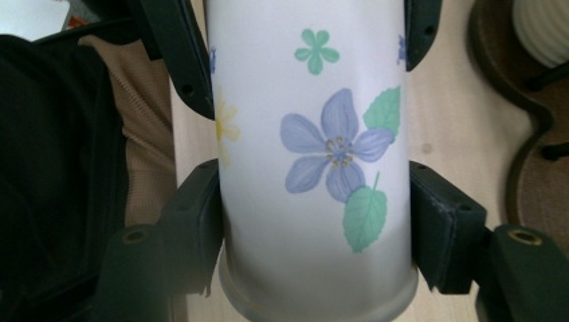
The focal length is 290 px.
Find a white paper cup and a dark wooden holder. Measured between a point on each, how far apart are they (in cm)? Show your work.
White paper cup: pixel (306, 55), depth ~ 5.4 cm
Dark wooden holder: pixel (538, 179), depth ~ 14.9 cm
Offset in the image plane ~ 13.0 cm
Depth offset = 14.9 - 5.4 = 9.5 cm
Distance = sqrt(offset in the image plane**2 + depth offset**2) = sqrt(13.0**2 + 9.5**2) = 16.1 cm
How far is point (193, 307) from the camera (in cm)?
16.8
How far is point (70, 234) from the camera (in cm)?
22.6
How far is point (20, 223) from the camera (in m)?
0.204
